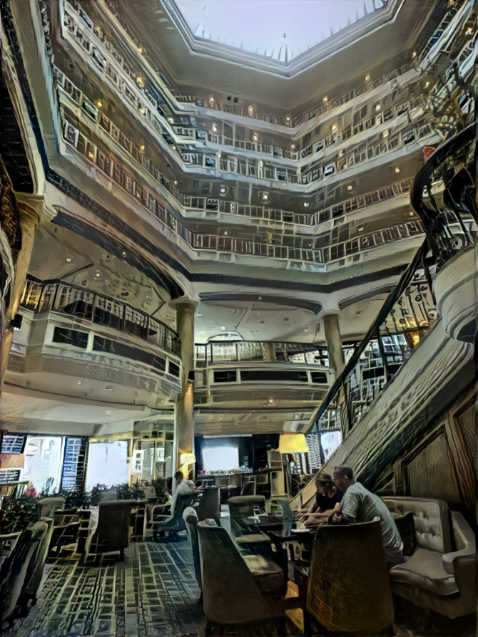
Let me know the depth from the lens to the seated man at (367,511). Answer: 3.66m
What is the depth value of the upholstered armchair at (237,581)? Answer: 3.50m
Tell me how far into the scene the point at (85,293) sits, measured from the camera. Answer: 3.77m
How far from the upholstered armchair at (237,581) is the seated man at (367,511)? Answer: 1.16m
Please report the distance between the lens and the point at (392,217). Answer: 4.05m
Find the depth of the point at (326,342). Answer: 3.95m
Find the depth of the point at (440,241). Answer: 3.96m
